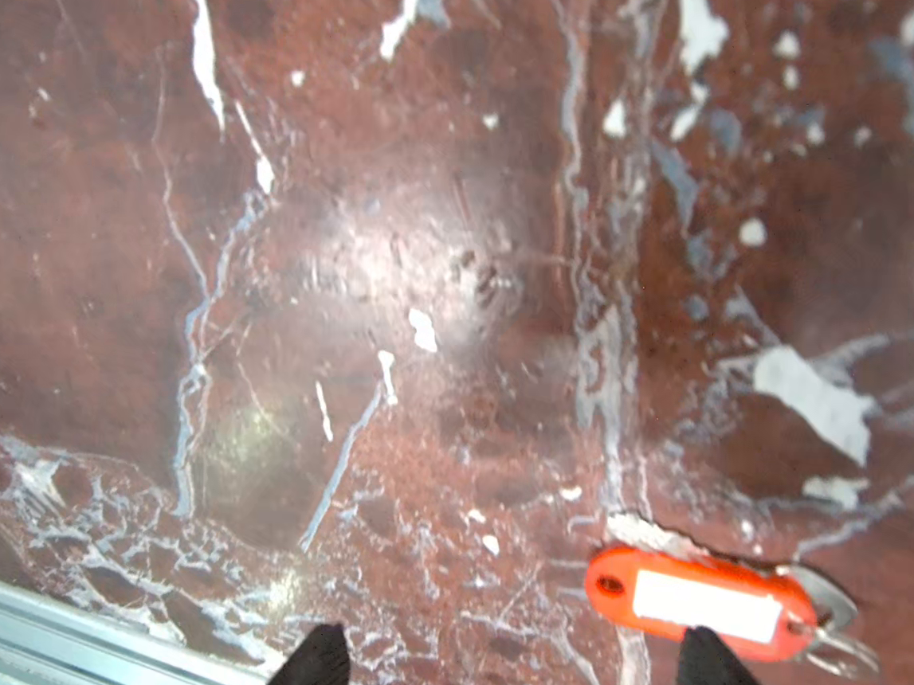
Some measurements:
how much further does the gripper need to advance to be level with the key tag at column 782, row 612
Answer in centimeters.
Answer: 1.6 centimeters
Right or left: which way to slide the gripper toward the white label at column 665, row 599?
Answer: Right
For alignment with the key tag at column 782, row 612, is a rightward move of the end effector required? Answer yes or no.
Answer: Yes
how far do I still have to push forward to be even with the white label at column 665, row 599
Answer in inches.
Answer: 0.9 inches
